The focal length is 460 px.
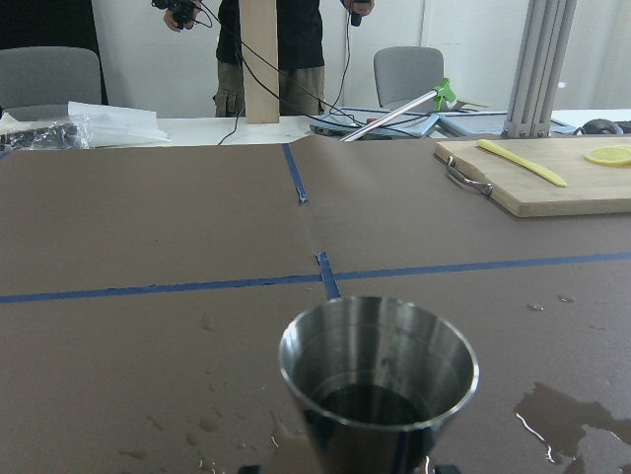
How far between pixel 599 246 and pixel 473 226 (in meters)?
0.110

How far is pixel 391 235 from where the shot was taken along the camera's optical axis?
434mm

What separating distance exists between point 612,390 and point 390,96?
2.142 metres

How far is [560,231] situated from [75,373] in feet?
1.398

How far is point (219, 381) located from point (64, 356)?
10.2 centimetres

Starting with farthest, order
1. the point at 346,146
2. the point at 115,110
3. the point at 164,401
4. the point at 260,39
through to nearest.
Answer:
the point at 260,39, the point at 115,110, the point at 346,146, the point at 164,401

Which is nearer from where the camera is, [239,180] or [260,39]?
[239,180]

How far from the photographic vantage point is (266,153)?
667 millimetres

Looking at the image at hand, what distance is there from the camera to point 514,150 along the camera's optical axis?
632mm

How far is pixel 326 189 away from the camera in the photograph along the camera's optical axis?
542 millimetres

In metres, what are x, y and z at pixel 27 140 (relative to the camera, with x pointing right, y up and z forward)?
(-0.574, 0.196, 0.908)

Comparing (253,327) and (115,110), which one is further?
(115,110)

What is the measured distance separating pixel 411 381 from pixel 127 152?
0.604 meters

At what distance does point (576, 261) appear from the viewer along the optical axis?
1.285 ft

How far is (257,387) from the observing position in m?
0.261

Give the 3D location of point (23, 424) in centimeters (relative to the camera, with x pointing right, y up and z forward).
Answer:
(-15.2, -9.6, 23.7)

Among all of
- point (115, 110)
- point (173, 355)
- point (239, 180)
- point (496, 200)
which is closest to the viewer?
point (173, 355)

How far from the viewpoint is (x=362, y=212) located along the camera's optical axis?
0.481m

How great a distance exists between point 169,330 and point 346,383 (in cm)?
15.8

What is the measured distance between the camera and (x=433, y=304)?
0.334m

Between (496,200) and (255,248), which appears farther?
(496,200)

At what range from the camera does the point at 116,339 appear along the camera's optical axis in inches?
11.73

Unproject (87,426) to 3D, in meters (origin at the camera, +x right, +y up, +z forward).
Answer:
(-0.118, -0.096, 0.237)
